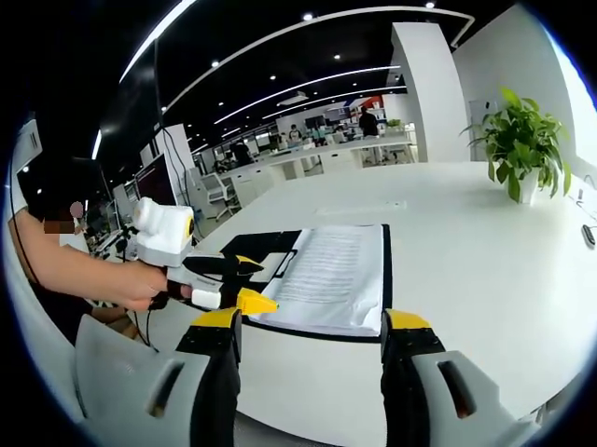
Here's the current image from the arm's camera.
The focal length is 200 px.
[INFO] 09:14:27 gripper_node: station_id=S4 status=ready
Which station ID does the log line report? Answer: S4
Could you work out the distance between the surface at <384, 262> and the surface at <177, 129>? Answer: Around 532.9 centimeters
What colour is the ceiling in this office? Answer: The ceiling is black.
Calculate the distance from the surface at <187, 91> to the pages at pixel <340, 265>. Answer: Around 398.6 centimeters
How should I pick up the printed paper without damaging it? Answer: Grip it gently by an edge and lift slowly so it doesn't crease or tear.
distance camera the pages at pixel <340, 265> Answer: Around 36.5 centimeters
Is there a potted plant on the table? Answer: Yes, there is.
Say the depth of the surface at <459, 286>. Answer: Around 23.8 centimeters
